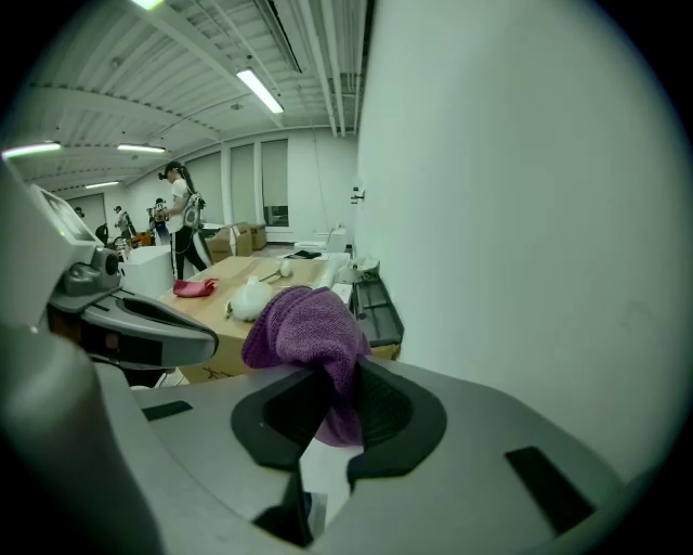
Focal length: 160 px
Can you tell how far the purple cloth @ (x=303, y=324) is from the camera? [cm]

9.6cm

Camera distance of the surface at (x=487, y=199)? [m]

0.115m

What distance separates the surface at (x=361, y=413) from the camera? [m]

0.085m

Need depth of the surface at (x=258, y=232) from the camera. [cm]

308.0cm

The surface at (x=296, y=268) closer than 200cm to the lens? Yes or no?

yes

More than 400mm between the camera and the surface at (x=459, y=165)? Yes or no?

no

